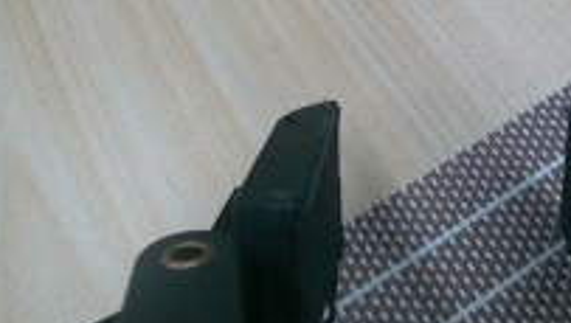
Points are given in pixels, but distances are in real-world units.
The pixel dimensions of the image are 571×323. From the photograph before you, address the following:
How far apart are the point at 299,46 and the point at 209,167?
33 millimetres

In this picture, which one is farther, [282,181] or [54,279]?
[54,279]

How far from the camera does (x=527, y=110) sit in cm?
11.6

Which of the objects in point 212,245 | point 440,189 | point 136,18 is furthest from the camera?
point 136,18

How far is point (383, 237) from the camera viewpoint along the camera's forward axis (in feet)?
0.365

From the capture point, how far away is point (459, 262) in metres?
0.106

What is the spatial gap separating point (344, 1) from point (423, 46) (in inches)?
0.87

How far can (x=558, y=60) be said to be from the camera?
4.71 inches

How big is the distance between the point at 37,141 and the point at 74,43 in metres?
0.025

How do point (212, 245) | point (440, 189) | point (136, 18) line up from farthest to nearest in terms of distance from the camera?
point (136, 18) → point (440, 189) → point (212, 245)

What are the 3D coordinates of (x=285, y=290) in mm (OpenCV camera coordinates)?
(0, 15, 72)

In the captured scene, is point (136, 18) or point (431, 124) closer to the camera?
point (431, 124)

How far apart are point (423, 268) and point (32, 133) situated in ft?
0.280

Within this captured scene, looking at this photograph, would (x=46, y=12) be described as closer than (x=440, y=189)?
No

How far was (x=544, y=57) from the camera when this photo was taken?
0.396 ft

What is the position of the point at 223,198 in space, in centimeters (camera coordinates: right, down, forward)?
(-1.1, 0.7, 12.2)

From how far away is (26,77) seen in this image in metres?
0.144

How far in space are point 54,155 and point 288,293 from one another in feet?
0.259

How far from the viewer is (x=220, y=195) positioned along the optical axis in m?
0.123

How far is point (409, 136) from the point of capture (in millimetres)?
119

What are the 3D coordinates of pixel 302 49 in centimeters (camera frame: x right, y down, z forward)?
(0.4, -2.5, 13.4)

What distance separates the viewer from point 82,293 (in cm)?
12.0

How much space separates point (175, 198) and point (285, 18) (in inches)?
1.83
